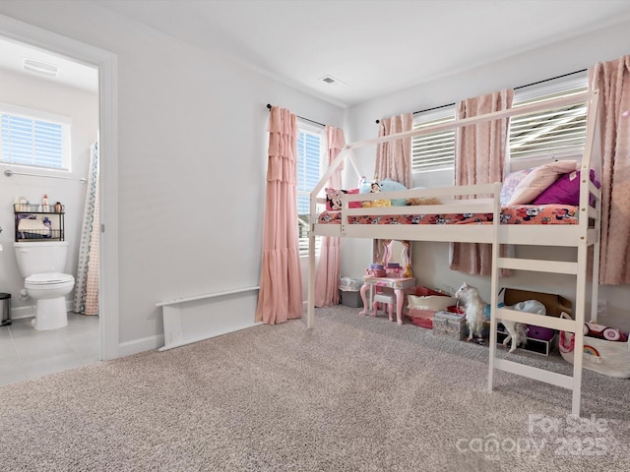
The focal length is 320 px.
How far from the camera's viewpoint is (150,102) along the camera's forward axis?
232 centimetres

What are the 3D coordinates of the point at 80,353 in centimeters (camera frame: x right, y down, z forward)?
(-165, 83, 228)

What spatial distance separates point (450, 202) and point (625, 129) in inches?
46.5

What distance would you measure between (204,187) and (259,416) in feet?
5.92

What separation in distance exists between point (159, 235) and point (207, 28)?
1542 mm

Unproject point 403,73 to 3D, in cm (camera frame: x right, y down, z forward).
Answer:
(82, -151, 302)

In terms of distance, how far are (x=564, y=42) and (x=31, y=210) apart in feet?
15.7

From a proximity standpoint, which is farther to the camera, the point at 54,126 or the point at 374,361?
the point at 54,126

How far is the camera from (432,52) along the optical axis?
8.70 feet

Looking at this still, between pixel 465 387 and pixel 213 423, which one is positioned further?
pixel 465 387

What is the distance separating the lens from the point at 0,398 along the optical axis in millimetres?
1663

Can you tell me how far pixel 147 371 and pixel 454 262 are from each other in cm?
254

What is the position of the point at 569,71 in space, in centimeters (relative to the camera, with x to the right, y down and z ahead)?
(191, -124, 244)

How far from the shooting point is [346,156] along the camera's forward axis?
12.5 feet

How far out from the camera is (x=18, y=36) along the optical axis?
1.83 metres

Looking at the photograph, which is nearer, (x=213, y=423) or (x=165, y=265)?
(x=213, y=423)

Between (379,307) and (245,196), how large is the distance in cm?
179

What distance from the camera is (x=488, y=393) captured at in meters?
1.73

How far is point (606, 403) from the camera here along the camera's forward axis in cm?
165

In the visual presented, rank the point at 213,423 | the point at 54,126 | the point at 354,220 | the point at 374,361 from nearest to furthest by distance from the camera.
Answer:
the point at 213,423
the point at 374,361
the point at 354,220
the point at 54,126

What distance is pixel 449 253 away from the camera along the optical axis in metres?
3.03

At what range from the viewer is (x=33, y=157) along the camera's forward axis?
125 inches

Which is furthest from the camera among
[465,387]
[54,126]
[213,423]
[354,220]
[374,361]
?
[54,126]
